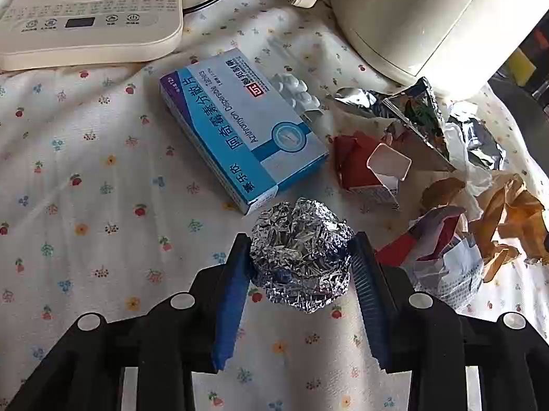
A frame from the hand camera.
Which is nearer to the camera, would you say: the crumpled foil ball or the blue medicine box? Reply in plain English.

The crumpled foil ball is closest.

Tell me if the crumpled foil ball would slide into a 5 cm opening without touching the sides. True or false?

True

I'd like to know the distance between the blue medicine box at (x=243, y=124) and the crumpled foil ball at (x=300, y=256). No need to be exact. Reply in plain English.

Around 11 cm.

